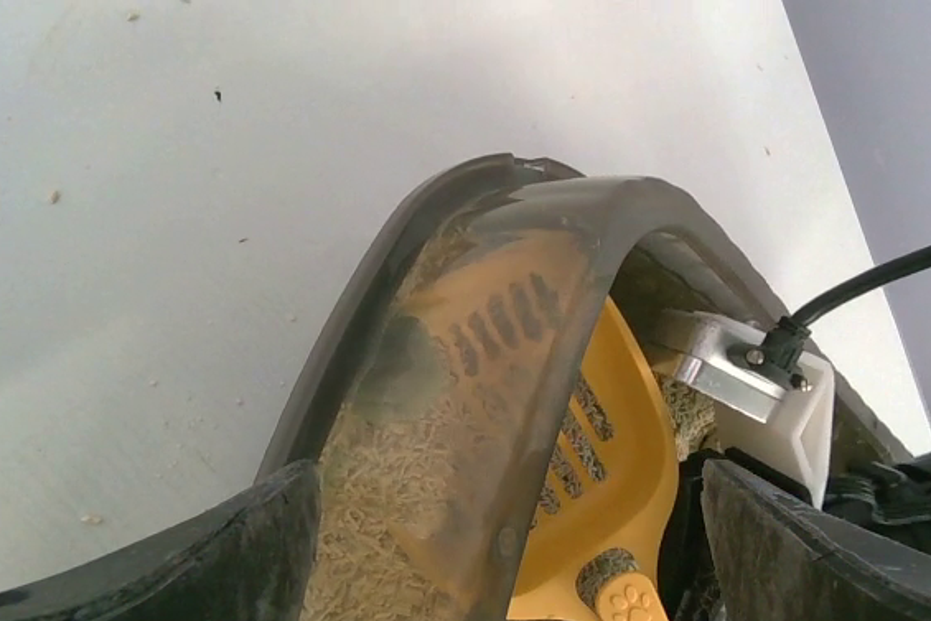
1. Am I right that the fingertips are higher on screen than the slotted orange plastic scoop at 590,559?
yes
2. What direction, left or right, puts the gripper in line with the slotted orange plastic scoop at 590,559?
right
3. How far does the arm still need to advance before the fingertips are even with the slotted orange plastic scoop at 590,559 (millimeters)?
14 mm
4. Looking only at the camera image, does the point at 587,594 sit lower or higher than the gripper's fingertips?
lower
